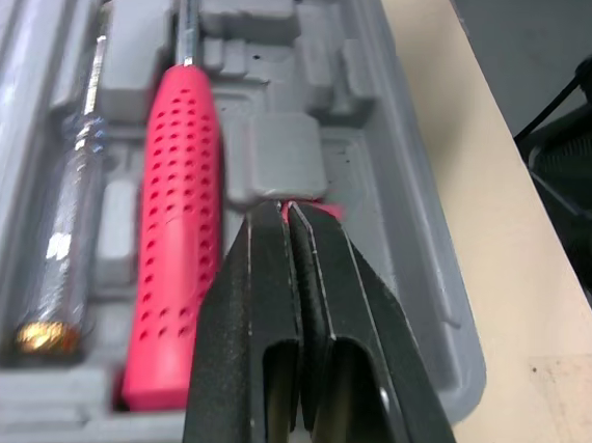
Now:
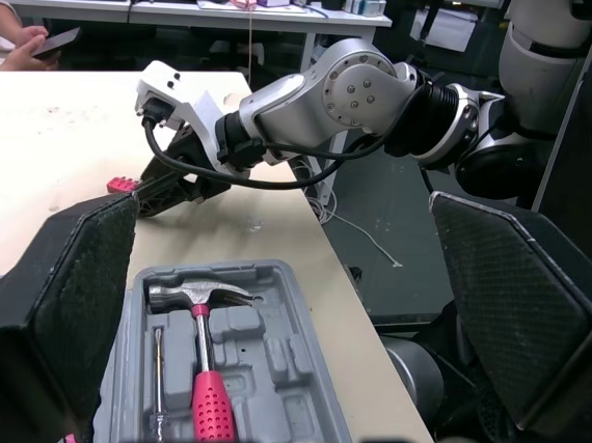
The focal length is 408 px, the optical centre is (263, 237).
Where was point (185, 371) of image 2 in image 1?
[144, 59]
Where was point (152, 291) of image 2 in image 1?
out of view
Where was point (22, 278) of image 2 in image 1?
on the gripper
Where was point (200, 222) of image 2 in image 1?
out of view
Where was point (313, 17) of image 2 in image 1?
out of view
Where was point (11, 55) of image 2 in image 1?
out of view
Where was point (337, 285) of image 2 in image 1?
out of view
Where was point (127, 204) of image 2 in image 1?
moved
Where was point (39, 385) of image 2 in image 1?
on the gripper
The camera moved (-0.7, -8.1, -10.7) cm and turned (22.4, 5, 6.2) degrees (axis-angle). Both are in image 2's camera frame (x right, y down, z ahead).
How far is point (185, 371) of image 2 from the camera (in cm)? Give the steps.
Match in image 1: (144, 59)
Lens distortion: small
Without the rotation = (144, 59) rotated by (-22.4, -5, -6.2) degrees = (106, 241)
Parallax in y = 241 - 371 = -130 px
Pixels from centre = 241 - 237 = 4 px
Depth = (focal length * move down - pixels from centre * move ahead) / parallax = (408 * (-8.1) - 4 * (-10.7)) / (-130) = (-3304.8 - (-42.8)) / (-130) = -3262 / (-130) = 25.1 cm
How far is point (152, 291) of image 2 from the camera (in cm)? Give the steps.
Match in image 1: out of view, so can't triangulate
Depth: about 28.9 cm
